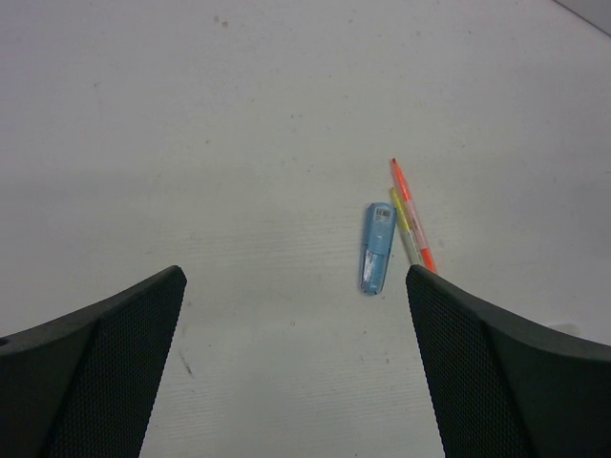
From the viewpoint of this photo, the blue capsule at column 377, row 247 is 33.7cm away.
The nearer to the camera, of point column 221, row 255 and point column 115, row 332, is point column 115, row 332.
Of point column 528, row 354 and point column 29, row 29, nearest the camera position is point column 528, row 354.
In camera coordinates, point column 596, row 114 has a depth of 40.0cm.
